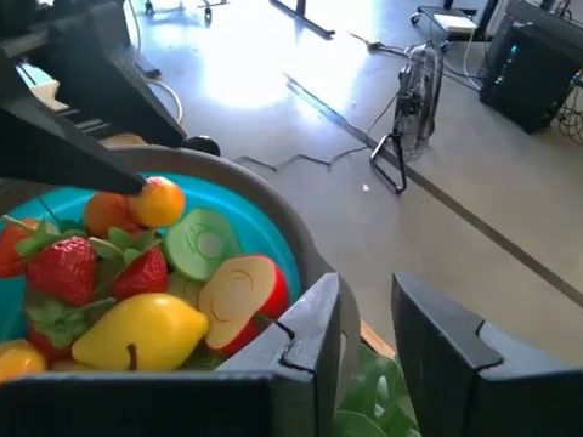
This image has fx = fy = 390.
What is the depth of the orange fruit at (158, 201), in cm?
22.8
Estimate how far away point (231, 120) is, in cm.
210.3
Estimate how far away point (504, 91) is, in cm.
262.6
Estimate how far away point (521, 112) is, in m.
2.578
